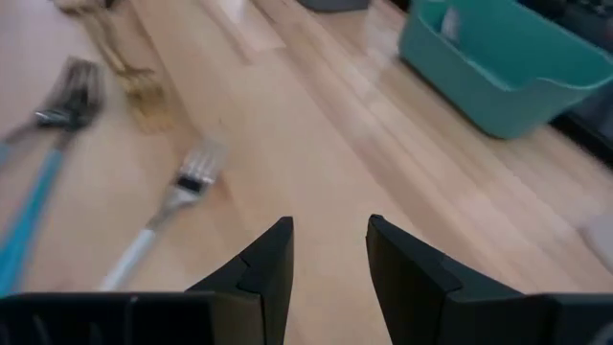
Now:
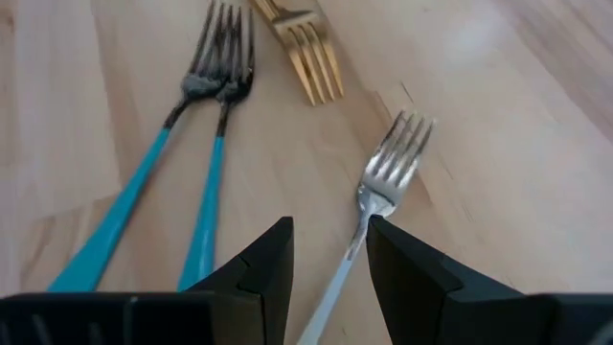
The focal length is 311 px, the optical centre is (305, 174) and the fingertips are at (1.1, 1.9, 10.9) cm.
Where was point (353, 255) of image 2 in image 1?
[157, 226]
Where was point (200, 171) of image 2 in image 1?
[34, 175]
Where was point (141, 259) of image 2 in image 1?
out of view
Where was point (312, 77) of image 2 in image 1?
[148, 115]
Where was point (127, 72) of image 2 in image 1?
out of view
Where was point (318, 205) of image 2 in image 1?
[135, 200]
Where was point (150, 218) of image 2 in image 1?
out of view
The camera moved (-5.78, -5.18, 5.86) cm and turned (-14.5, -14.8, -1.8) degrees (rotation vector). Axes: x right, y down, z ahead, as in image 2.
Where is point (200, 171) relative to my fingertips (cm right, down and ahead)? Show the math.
Match in image 1: (34, 175)
Lens distortion: small
Without the rotation = (34, 175) rotated by (14.5, 14.8, 1.8) degrees = (147, 94)
Shift in y = 94 - 171 = -77 px
Pixels from centre = 94 - 174 = -80 px
Depth = (focal length × move down - pixels from centre × move ahead) / shift = (311 × (-5.18) - (-80) × 5.86) / (-77) = (-1610.98 - (-468.8)) / (-77) = -1142.18 / (-77) = 14.8 cm
Right of the camera = (x - centre x) × depth / focal length = (200 - 305) × 14.8 / 311 = -5.0 cm
Down from the camera = (y - centre y) × depth / focal length = (171 - 174) × 14.8 / 311 = -0.1 cm
From the fingertips = (right, down, depth) - fingertips = (-5.0, -0.1, 14.8) - (1.1, 1.9, 10.9) = (-6.1, -2.0, 3.9) cm
Between the fingers? no
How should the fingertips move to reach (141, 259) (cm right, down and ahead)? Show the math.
Match in image 1: out of view, so can't triangulate
Depth ≈ 13.5 cm
Right of the camera = (x - centre x) × depth / focal length = (141 - 305) × 13.5 / 311 = -7.1 cm
Down from the camera = (y - centre y) × depth / focal length = (259 - 174) × 13.5 / 311 = 3.7 cm
From the fingertips = (right, down, depth) - fingertips = (-7.1, 3.7, 13.5) - (1.1, 1.9, 10.9) = (-8.2, 1.8, 2.6) cm
Between the fingers? no
